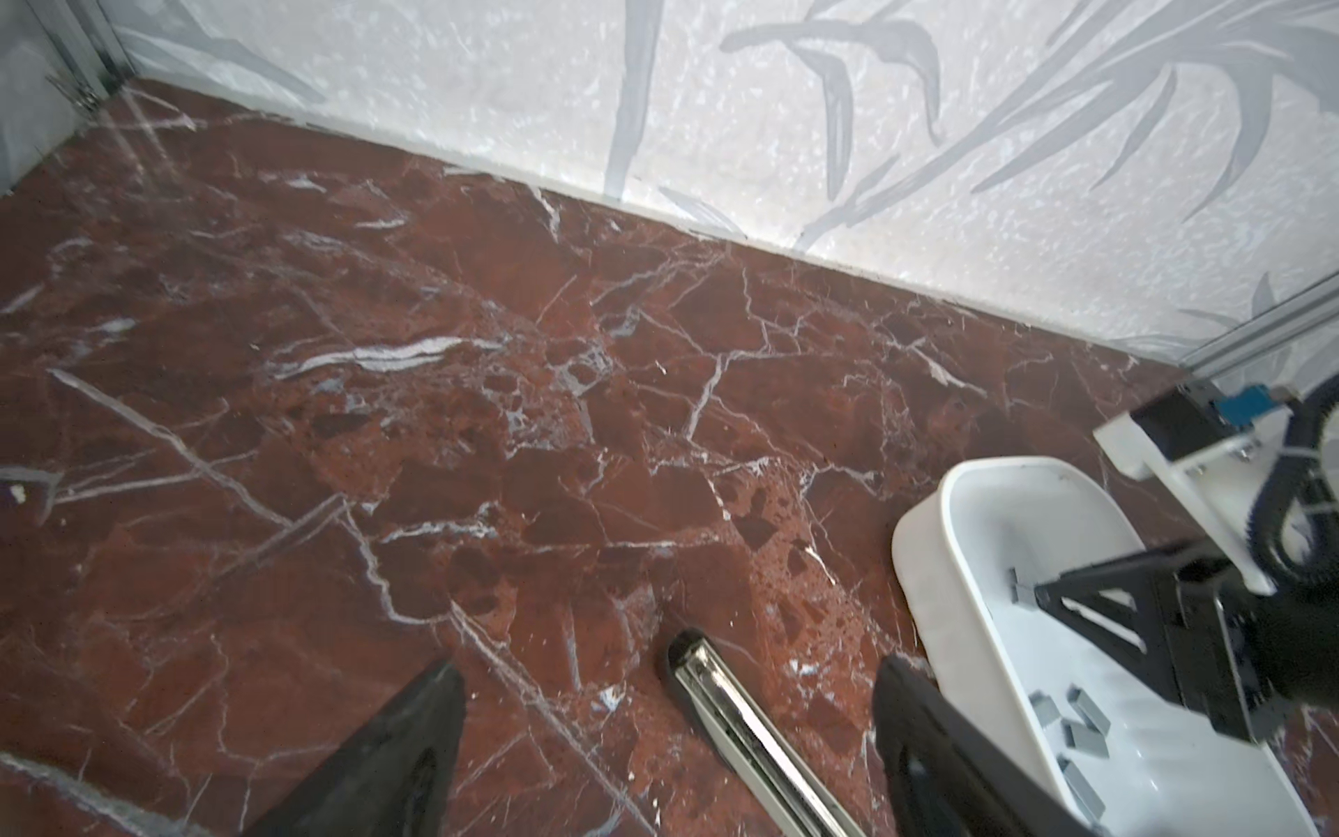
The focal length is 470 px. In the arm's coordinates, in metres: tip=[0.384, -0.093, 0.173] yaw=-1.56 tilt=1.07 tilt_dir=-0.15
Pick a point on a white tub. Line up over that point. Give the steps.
White tub: pixel (1025, 513)
Going straight down, the gripper lands at: (565, 723)
Error right in the image ≈ 0.326 m
Error up in the image ≈ 0.126 m
Image right, in the arm's axes = (cos(yaw), sin(yaw)) = (cos(-1.56), sin(-1.56)) = (0.011, -1.000)
Image up, in the arm's axes = (-sin(yaw), cos(yaw)) = (1.000, 0.011)
Move = error right × image right + error up × image up = 0.326 × (0.011, -1.000) + 0.126 × (1.000, 0.011) = (0.130, -0.325) m
Goal = tip + move = (0.384, -0.093) + (0.130, -0.325) = (0.514, -0.418) m
Distance to move = √(0.130² + (-0.325)²) = 0.350 m
Lined up already (within 0.02 m)? 0.350 ≥ 0.02, so no
